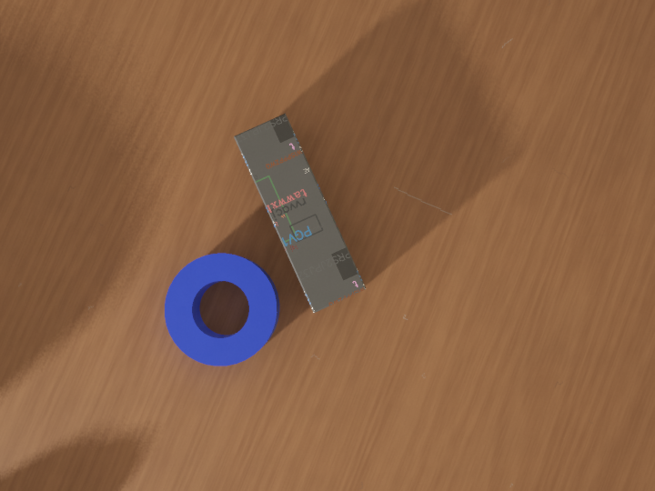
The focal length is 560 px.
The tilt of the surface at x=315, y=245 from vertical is 90°.
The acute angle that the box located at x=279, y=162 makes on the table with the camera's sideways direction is 65°.
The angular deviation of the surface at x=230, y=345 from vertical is 90°.
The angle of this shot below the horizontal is 86°.
